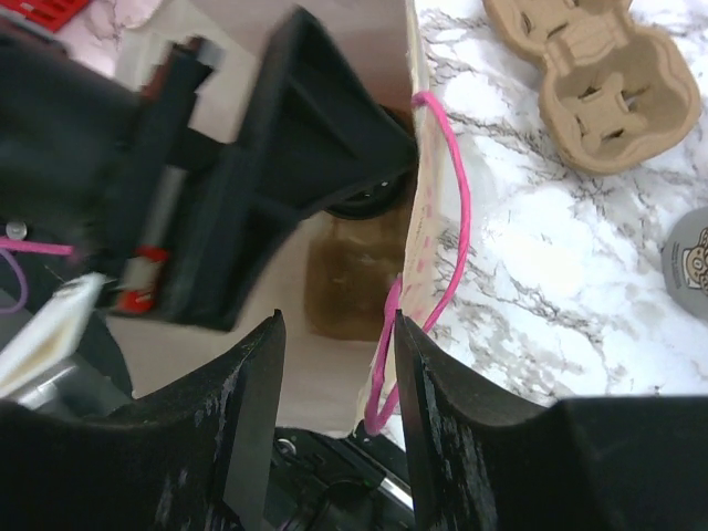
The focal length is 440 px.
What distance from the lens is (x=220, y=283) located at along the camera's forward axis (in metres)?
0.11

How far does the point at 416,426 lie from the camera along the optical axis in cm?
9.9

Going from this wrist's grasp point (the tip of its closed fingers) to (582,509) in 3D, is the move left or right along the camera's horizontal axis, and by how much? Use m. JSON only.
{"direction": "right", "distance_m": 0.024}

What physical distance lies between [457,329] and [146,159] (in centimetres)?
36.0

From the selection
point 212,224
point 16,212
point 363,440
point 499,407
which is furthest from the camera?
point 363,440

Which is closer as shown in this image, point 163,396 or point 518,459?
point 518,459

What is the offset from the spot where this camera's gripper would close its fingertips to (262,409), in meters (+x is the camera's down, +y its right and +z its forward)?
(0.017, -0.018, -0.036)

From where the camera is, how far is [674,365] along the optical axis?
0.40 metres

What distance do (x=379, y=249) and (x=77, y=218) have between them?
307 millimetres

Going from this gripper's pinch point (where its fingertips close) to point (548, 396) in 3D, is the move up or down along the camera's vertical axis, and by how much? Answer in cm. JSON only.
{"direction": "down", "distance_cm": 10.6}

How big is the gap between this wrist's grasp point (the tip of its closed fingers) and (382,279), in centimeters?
27.6

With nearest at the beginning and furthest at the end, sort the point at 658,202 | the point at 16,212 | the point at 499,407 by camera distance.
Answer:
the point at 499,407 < the point at 16,212 < the point at 658,202

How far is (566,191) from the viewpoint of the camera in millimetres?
412

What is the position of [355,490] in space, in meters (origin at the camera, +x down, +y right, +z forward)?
(0.222, -0.001, 0.431)

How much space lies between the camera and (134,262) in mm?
126

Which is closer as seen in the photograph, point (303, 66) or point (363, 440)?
point (303, 66)

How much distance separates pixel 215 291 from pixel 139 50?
0.20m

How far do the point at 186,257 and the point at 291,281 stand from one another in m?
0.29

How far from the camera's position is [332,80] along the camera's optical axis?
15.7cm

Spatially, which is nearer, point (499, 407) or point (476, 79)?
point (499, 407)

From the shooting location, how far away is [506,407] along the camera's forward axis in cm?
7.2

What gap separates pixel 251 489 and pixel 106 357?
1.640 feet

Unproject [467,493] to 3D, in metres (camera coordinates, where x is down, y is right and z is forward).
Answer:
(0.032, 0.015, 0.060)

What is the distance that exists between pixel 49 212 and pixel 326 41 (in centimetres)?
10.5

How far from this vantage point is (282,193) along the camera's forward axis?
0.15m

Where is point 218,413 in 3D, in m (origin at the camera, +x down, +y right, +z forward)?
(0.027, -0.025, 0.079)

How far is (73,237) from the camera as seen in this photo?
0.480ft
